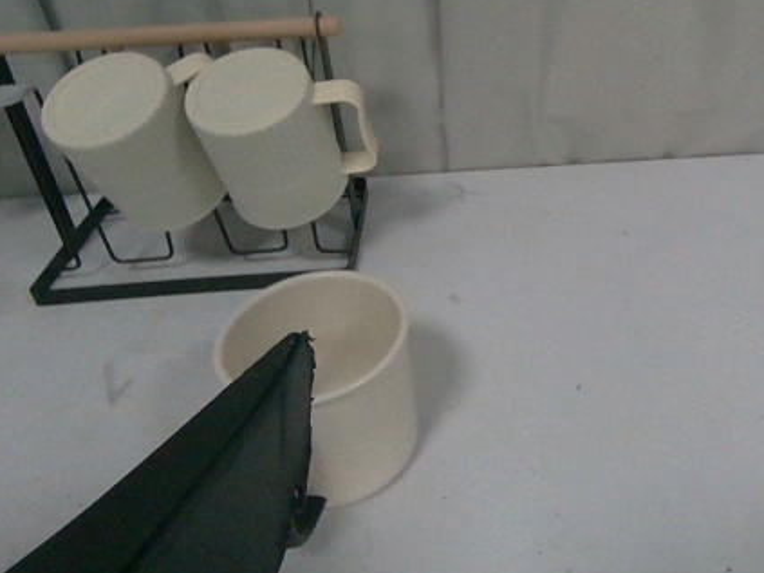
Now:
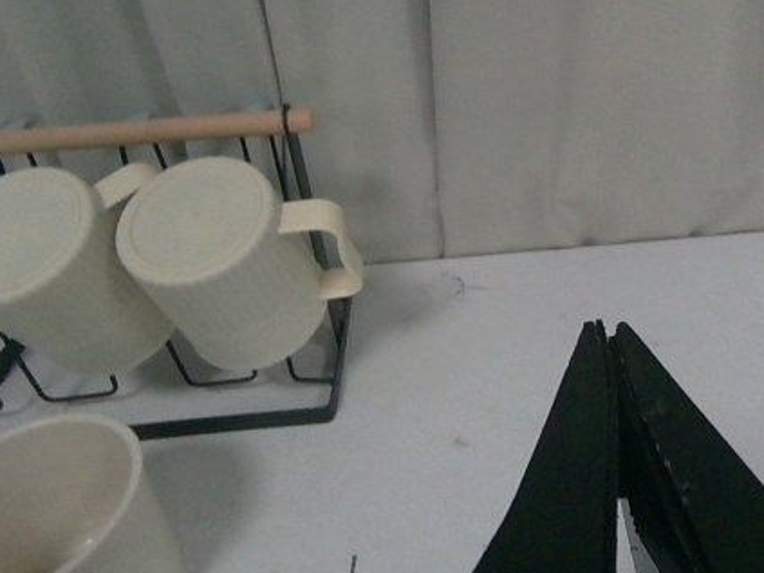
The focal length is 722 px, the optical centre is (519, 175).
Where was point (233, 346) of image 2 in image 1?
[272, 203]
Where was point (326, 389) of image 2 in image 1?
[344, 259]
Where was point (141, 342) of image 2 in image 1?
[197, 203]
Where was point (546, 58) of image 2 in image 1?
out of view
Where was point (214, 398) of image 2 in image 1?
[252, 265]
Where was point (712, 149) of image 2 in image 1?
[678, 73]
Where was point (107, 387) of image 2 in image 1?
[165, 252]
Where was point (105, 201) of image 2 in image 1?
[174, 79]
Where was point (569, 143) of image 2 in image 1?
[554, 64]
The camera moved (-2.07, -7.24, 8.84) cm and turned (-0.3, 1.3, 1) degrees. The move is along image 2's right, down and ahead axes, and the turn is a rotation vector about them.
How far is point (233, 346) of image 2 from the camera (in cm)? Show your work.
Same point in image 1: (272, 203)
Lens distortion: small
With the camera's turn undone = (272, 203) rotated by (0.3, -1.3, -1) degrees = (254, 204)
Shift in y = 204 - 346 = -142 px
Pixels from centre = 204 - 175 = 29 px
Depth = (focal length * move down - pixels from centre * move ahead) / shift = (722 * (-7.24) - 29 * 8.84) / (-142) = (-5227.28 - 256.36) / (-142) = -5483.64 / (-142) = 38.6 cm
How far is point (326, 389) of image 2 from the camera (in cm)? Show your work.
Same point in image 1: (344, 259)
Lens distortion: small
With the camera's turn undone = (344, 259) rotated by (0.3, -1.3, -1) degrees = (328, 259)
Shift in y = 259 - 389 = -130 px
Pixels from centre = 259 - 175 = 84 px
Depth = (focal length * move down - pixels from centre * move ahead) / shift = (722 * (-7.24) - 84 * 8.84) / (-130) = (-5227.28 - 742.56) / (-130) = -5969.84 / (-130) = 45.9 cm
